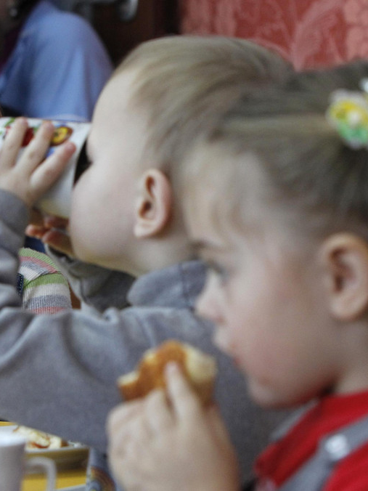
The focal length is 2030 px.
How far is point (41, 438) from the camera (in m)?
1.647
